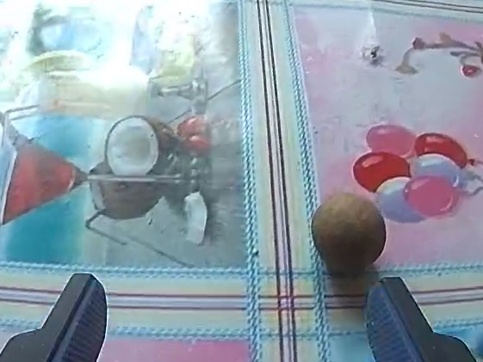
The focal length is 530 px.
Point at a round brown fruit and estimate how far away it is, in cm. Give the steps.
Location: (349, 234)
Opposite edges: (316, 250), (383, 217)
Size in the image = √((383 - 316)² + (250 - 217)²) = 75 px
Physical size ≈ 2.1 cm
Depth = focal length × physical size / size in the image = 530 × 2.1 / 75 = 14.8 cm
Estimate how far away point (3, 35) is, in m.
0.211
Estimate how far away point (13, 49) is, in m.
0.207
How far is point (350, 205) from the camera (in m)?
0.149
